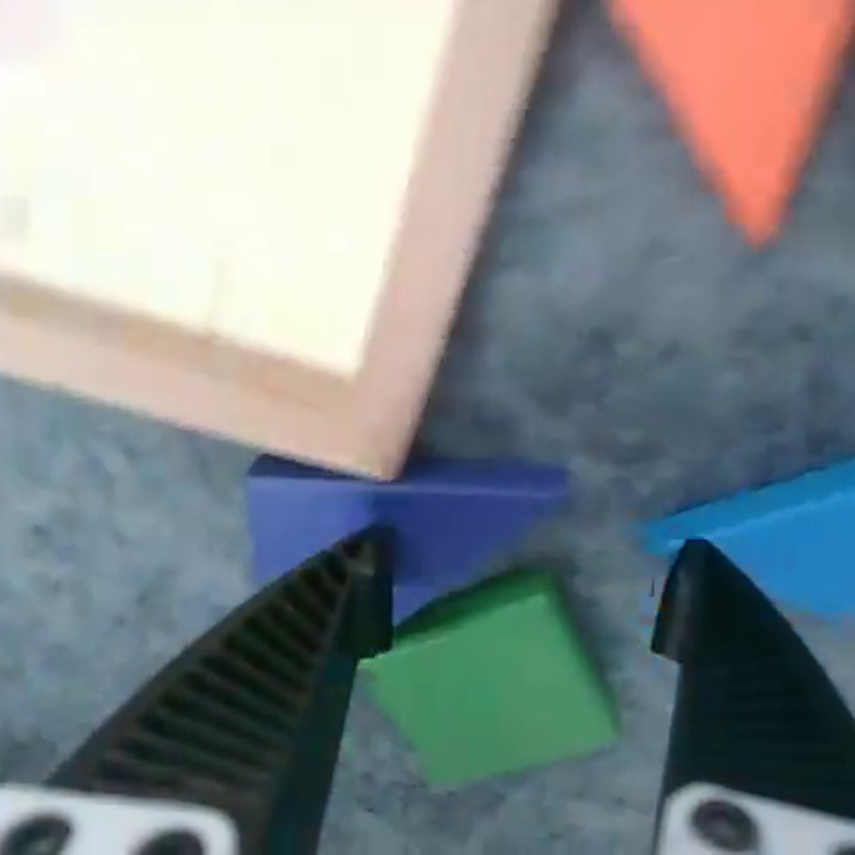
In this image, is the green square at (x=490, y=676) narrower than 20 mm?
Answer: no
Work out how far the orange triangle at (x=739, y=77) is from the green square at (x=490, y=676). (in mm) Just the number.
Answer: 97
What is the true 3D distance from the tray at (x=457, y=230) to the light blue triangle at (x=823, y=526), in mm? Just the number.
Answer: 71
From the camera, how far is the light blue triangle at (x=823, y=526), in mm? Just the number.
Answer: 121
